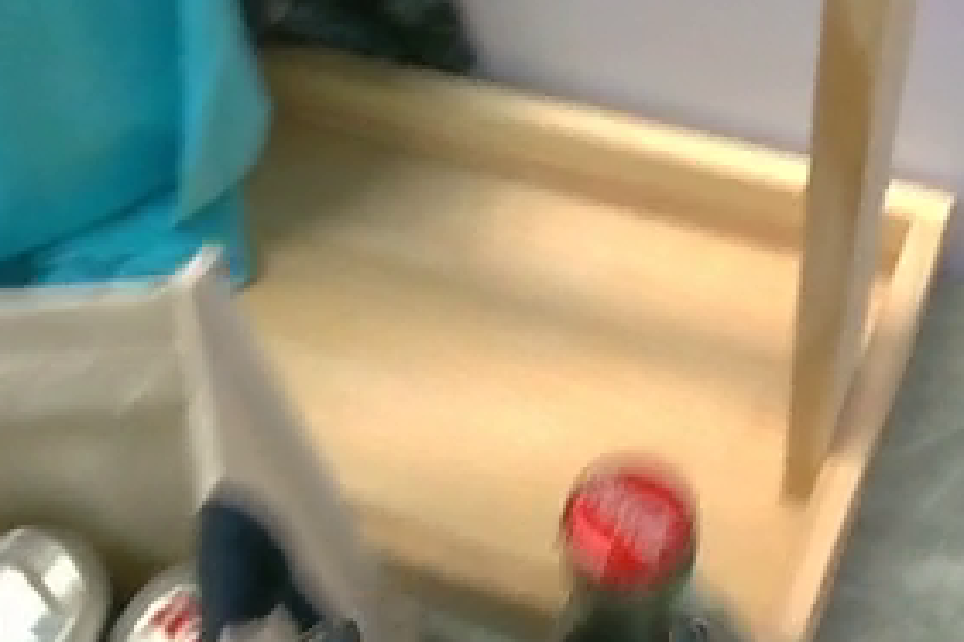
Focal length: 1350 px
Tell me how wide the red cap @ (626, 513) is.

2.7 centimeters

